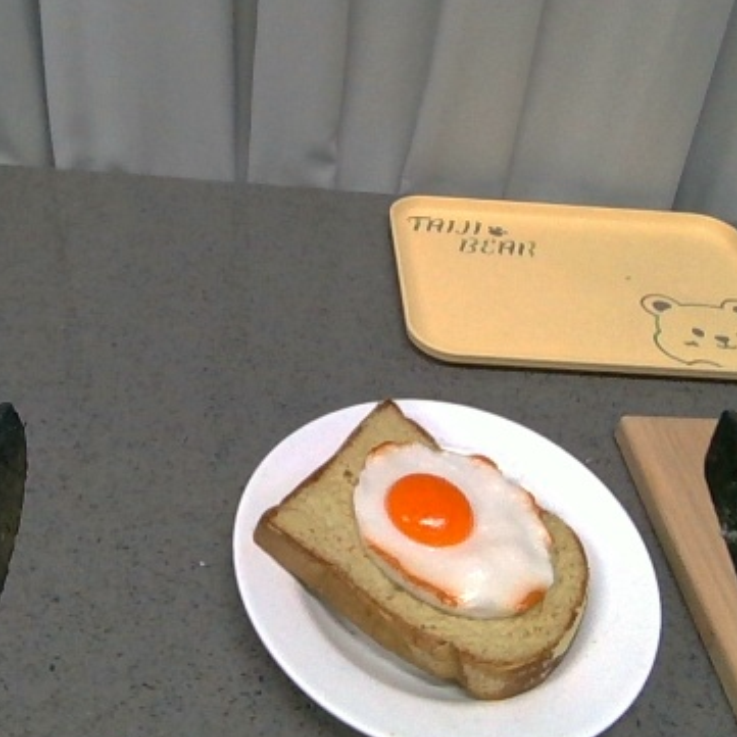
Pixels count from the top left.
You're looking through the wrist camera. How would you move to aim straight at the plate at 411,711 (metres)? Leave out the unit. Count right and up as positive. (+0.04, -0.24)
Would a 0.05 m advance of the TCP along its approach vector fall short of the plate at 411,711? yep
